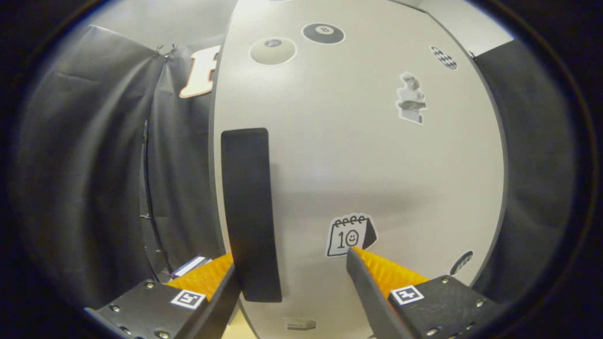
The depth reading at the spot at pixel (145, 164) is 63 cm.
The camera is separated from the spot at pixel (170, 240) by 64 cm.
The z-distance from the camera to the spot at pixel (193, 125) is 66 cm.
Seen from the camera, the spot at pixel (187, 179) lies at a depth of 65 cm.
